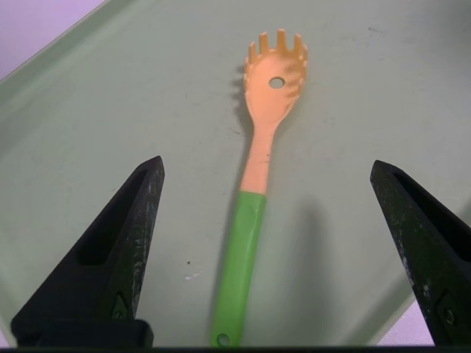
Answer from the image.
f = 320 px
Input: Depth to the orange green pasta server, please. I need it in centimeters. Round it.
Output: About 19 centimetres.
